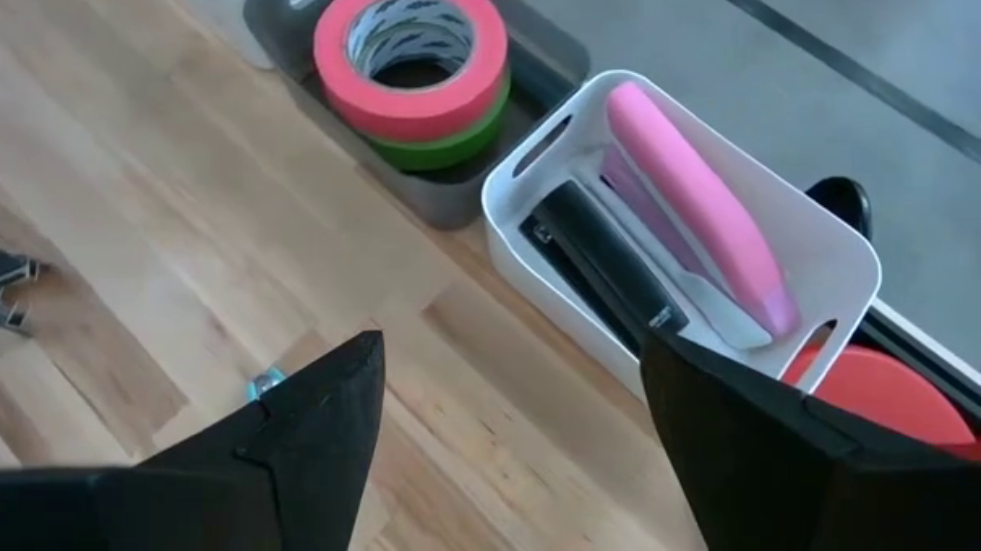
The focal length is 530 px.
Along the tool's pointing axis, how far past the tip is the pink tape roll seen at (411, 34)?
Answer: 11.9 inches
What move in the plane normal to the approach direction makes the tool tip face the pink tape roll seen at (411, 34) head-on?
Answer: Left 2.1 inches, up 3.0 inches
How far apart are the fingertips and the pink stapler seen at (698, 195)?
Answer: 9.1 inches
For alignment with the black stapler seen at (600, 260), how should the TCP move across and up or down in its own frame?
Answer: Right 2.7 inches, down 2.2 inches
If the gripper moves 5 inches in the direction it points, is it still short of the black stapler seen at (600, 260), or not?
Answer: Yes
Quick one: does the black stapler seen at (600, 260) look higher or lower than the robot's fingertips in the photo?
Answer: Higher
